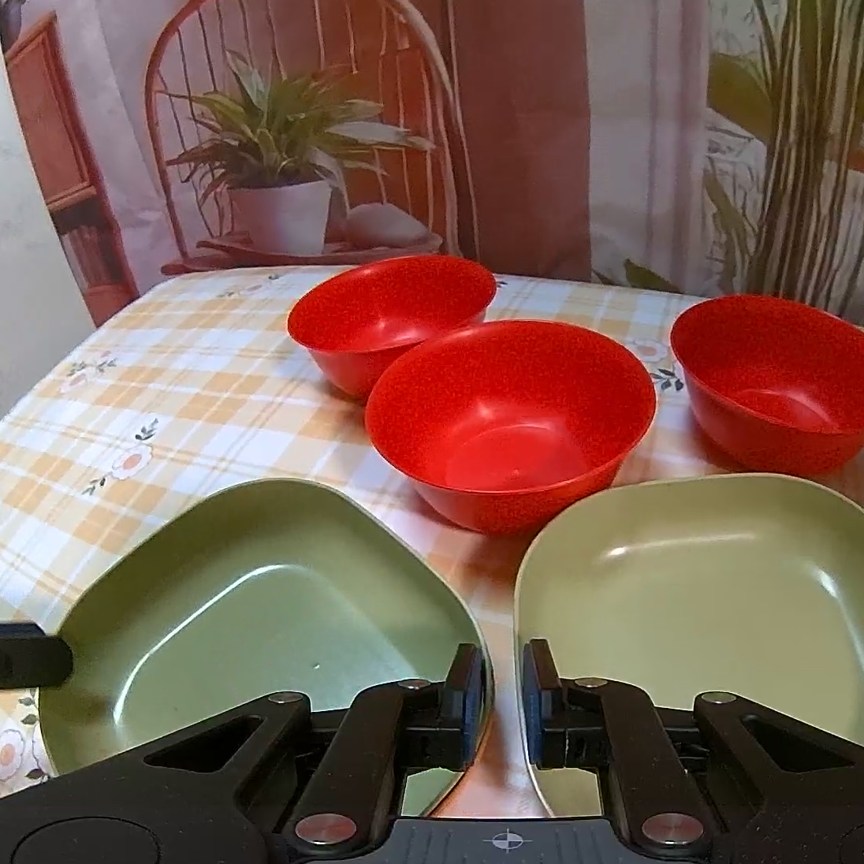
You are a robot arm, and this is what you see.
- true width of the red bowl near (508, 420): 0.12 meters
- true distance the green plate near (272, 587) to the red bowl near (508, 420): 0.15 meters
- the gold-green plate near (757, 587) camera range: 0.22 meters
